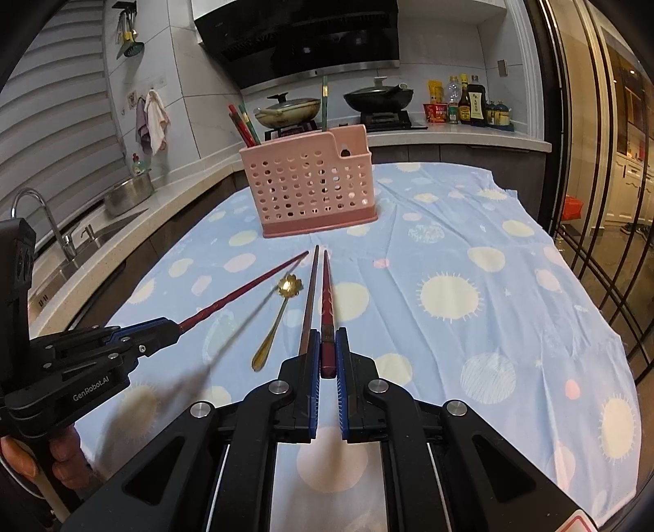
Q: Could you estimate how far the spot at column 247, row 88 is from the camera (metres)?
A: 1.090 metres.
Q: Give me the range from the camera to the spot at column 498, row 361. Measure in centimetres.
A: 16.2 centimetres.
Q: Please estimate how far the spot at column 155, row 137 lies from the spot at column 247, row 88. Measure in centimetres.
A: 64.1 centimetres.
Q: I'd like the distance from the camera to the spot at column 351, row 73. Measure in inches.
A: 41.1 inches.
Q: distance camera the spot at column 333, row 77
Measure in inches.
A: 42.0 inches.
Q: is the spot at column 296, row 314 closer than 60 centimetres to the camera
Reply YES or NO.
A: YES.
